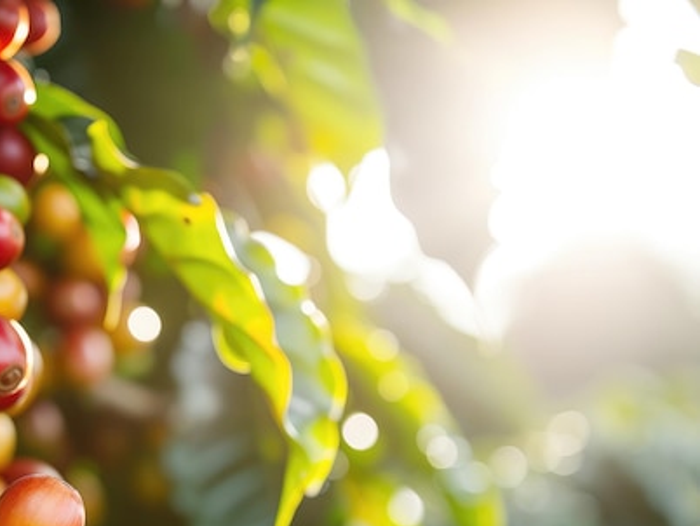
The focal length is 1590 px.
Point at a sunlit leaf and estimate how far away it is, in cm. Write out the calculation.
Pixel: (213, 281)
Endpoints: (46, 86), (335, 455)
Size in the image = sqrt((335 - 46)^2 + (455 - 86)^2) = 469 px
Real size ≈ 6.9 cm
Distance from the camera = focal length * real size / size in the image = 1590 * 6.9 / 469 = 23.4 cm
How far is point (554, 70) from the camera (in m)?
0.32
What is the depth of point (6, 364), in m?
0.21
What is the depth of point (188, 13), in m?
0.31
